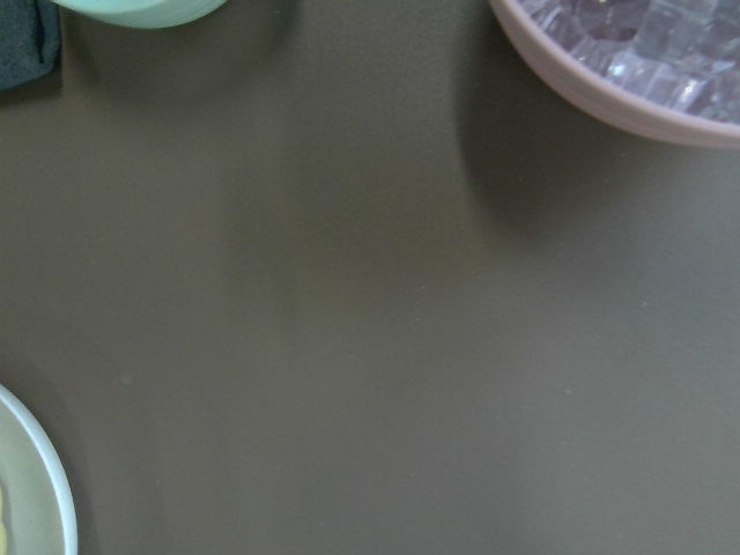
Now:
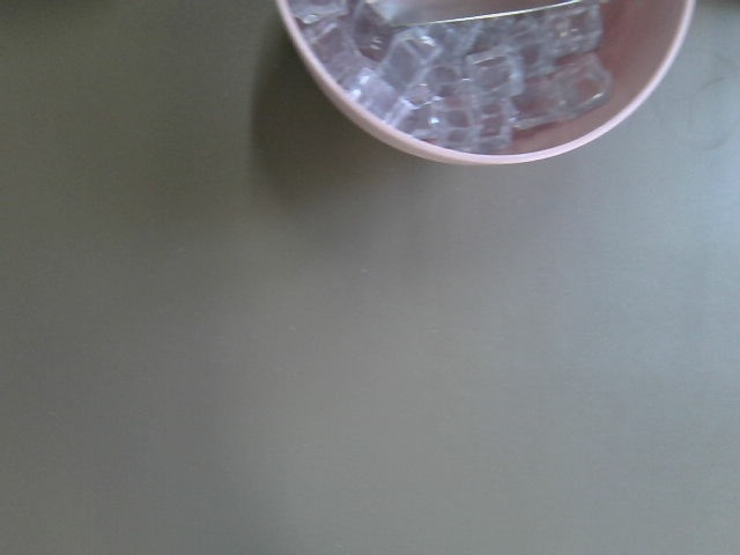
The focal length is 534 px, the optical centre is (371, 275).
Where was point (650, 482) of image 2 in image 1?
out of view
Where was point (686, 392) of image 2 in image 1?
out of view
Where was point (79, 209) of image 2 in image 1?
[214, 286]
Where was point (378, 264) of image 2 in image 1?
[538, 304]
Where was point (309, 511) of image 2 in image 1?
out of view
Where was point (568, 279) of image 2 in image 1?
out of view
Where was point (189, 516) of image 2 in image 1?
out of view
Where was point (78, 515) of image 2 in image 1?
out of view
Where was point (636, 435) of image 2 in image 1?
out of view
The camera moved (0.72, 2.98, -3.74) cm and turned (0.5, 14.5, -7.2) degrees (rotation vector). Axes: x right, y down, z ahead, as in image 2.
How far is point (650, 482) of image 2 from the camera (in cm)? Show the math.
In image 1: out of view, so can't triangulate
Depth by eye ≈ 33.4 cm
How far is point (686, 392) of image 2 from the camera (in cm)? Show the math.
In image 1: out of view, so can't triangulate
Depth by eye ≈ 33.8 cm
